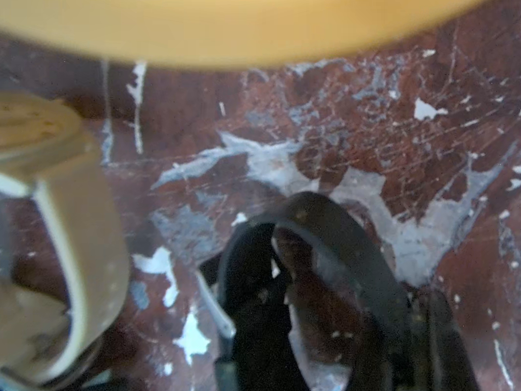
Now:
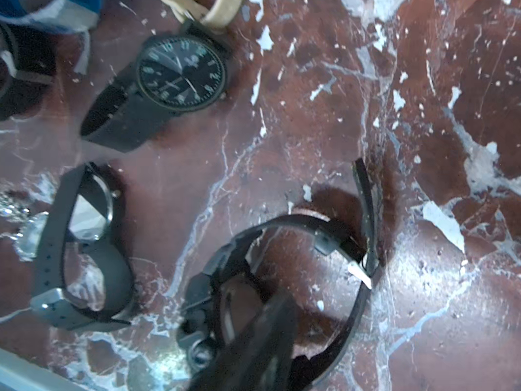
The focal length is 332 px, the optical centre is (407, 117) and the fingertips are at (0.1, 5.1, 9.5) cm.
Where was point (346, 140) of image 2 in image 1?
out of view
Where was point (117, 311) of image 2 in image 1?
out of view
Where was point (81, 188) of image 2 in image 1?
out of view
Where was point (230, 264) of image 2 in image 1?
out of view
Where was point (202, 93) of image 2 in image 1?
out of view
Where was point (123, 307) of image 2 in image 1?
out of view
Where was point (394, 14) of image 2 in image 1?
[432, 274]
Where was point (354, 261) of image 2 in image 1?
out of view
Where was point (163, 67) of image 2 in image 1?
out of view
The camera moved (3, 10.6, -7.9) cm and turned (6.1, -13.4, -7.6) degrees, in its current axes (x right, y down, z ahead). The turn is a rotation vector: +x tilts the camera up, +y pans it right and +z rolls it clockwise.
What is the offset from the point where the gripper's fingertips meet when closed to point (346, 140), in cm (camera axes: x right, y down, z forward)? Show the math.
Same point in image 1: out of view, so can't triangulate
Depth by eye ≈ 17.5 cm
Right of the camera = (x - centre x) × depth / focal length = (346 - 407) × 17.5 / 332 = -3.2 cm
Down from the camera = (y - centre y) × depth / focal length = (140 - 117) × 17.5 / 332 = 1.2 cm
From the fingertips = (right, down, depth) - fingertips = (-3.2, 1.2, 17.5) - (0.1, 5.1, 9.5) = (-3.3, -3.9, 8.0) cm
Between the fingers? no
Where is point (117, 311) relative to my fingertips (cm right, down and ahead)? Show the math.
Same point in image 1: out of view, so can't triangulate
Depth by eye ≈ 18.8 cm
Right of the camera ≈ -16.5 cm
Down from the camera ≈ 10.3 cm
From the fingertips = (right, down, depth) - fingertips = (-16.5, 10.3, 18.8) - (0.1, 5.1, 9.5) = (-16.6, 5.2, 9.3) cm
Between the fingers? no
